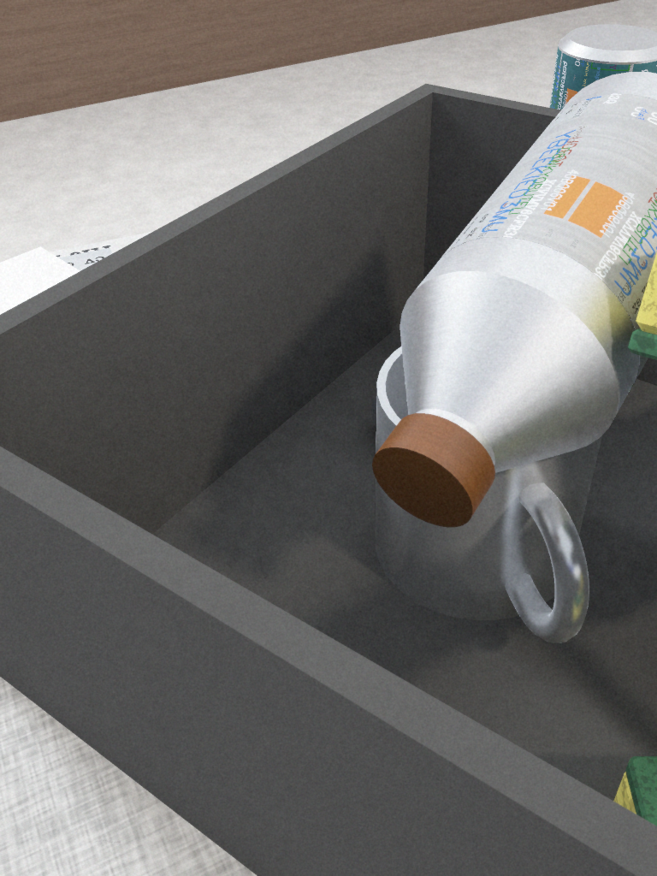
Point x=94, y=365 and the bottle seen at x=531, y=309: which of them is farther from the lens?
Point x=94, y=365.
So how far away from us is point x=356, y=443 in this picture? Roughly is fine.
Approximately 39 cm.
Check whether point x=223, y=109 lies at a greater depth than point x=638, y=419. Reply YES or NO.
YES.
Less than 7 cm from the camera: is that where point x=188, y=576 is? Reply YES or NO.
NO.
What's the as-the-crow-flies distance from the bottle seen at x=531, y=309 to point x=188, y=576? Roughly is fine.
Approximately 11 cm.
What's the distance to point x=574, y=754 from the camera position? Roughly is fine.
Approximately 27 cm.
How far away does point x=489, y=589 sit from the point where this was shot? Roughly is fine.
Approximately 30 cm.
